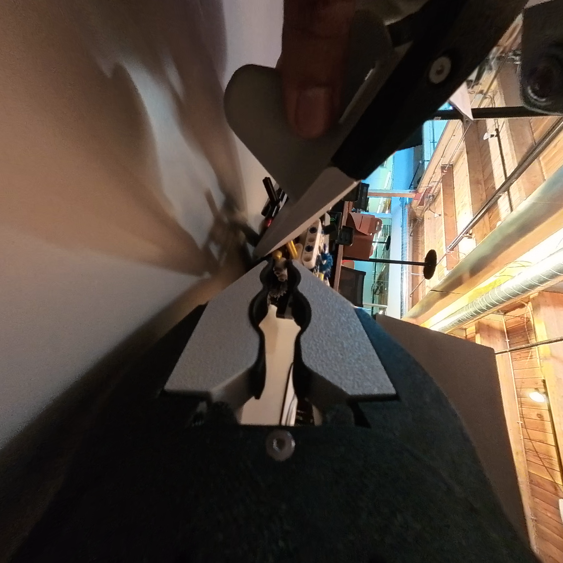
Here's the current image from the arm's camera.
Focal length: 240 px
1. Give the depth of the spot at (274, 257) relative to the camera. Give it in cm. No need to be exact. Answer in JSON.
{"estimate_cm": 14}
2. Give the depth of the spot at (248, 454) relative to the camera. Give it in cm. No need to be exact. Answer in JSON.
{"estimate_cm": 5}
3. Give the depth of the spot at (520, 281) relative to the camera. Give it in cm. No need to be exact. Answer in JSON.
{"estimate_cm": 262}
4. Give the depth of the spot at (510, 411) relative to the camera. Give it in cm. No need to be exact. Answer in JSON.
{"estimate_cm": 343}
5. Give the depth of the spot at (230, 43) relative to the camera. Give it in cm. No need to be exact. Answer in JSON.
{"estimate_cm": 12}
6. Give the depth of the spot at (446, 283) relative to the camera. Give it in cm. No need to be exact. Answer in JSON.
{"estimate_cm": 411}
